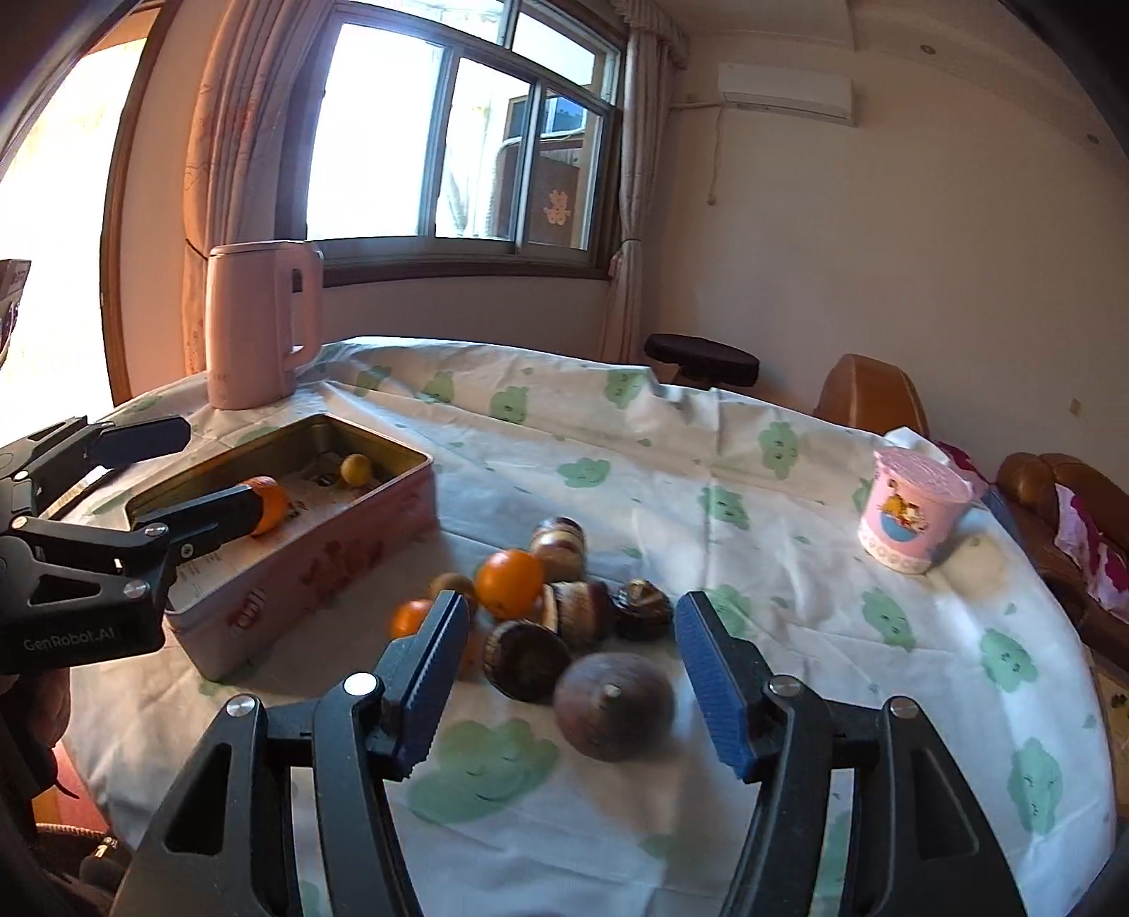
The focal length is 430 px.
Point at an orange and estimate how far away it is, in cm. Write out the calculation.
Position in the image: (511, 578)
Opposite edges: (475, 584), (542, 584)
Size in pixels = 542 - 475 = 67 px
Real size ≈ 3.5 cm
Distance = focal length * real size / size in pixels = 430 * 3.5 / 67 = 22.5 cm
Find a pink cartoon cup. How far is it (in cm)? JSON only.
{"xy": [919, 498], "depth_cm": 26.1}
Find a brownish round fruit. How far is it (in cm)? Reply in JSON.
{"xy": [613, 705], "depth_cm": 14.0}
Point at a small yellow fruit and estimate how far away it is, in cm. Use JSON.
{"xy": [354, 469], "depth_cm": 30.1}
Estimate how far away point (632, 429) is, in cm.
42.3
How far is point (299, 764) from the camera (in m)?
0.057
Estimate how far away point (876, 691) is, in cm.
18.5
